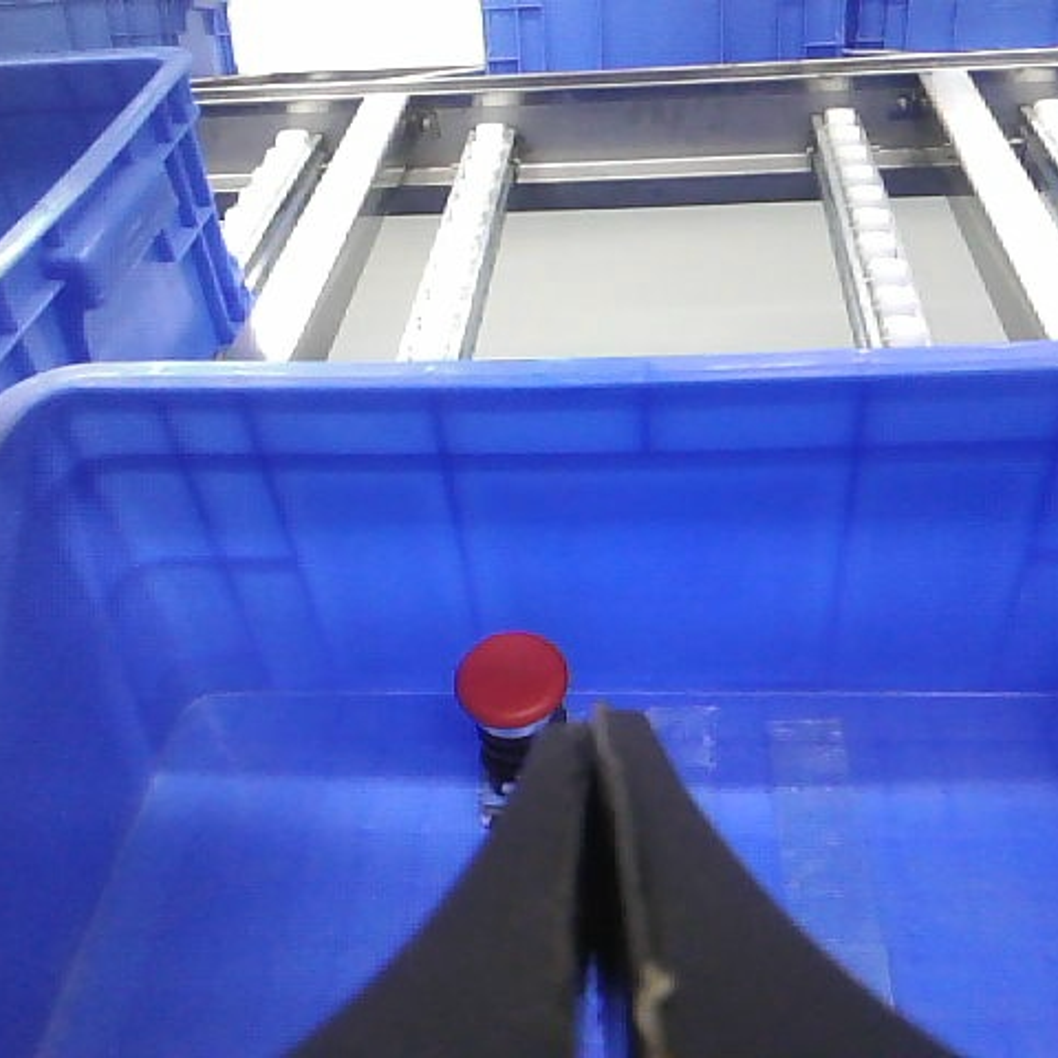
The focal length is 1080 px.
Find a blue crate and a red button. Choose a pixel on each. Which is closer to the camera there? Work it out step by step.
Blue crate: at (940, 607), depth ≈ 40.8 cm
Red button: at (514, 677), depth ≈ 36.8 cm
Depths: 36.8 < 40.8
Answer: red button
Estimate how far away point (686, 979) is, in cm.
6.9
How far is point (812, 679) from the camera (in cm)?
43.9
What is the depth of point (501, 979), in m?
0.07
